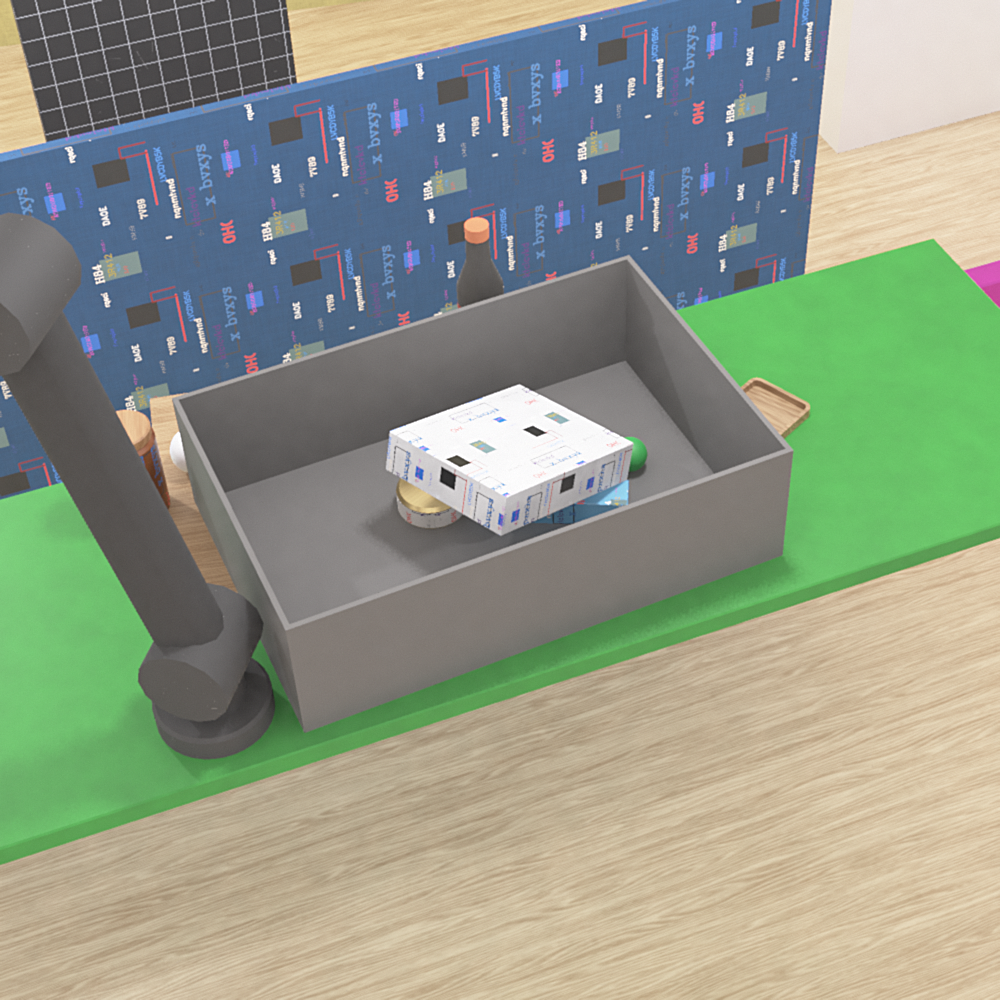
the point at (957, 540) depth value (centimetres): 216
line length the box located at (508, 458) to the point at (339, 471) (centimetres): 28
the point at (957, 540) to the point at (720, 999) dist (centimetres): 94
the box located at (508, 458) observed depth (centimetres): 209
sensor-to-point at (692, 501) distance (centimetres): 201
